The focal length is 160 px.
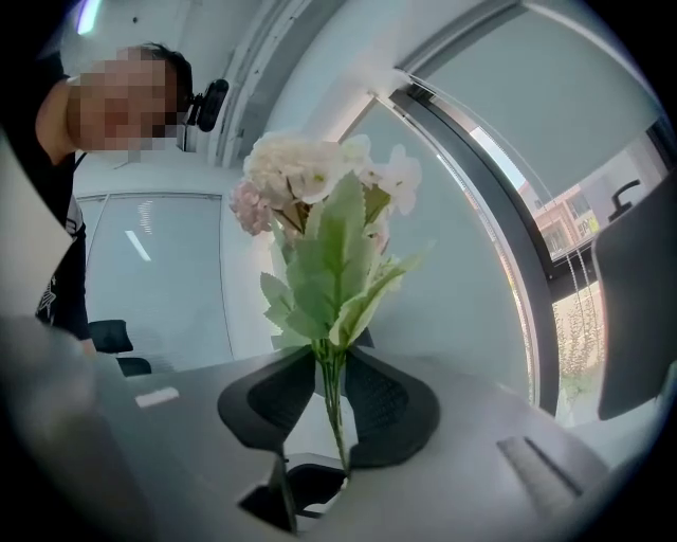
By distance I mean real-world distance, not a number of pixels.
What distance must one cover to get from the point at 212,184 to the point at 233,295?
113.6 cm

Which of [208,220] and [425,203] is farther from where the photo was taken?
[208,220]

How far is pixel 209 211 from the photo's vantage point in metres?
1.148

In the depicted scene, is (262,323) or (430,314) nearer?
(430,314)

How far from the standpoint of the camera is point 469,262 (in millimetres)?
288

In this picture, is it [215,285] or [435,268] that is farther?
[215,285]

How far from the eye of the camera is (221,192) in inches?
48.96

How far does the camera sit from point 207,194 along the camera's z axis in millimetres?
1153

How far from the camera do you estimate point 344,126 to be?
53.8 centimetres

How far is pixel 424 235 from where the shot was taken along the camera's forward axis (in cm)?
36.3

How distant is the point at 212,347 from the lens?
0.829 meters

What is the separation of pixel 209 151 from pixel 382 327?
2.000 metres

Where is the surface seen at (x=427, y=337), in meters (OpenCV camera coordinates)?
(0.232, 0.176, 0.360)

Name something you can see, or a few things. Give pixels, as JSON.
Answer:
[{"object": "blooms", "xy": [318, 185]}]

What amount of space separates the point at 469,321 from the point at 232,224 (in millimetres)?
1588

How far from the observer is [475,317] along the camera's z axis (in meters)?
0.276

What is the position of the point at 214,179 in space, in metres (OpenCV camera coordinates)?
(-1.237, -0.897, 1.243)

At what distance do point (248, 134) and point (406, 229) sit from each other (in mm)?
2070
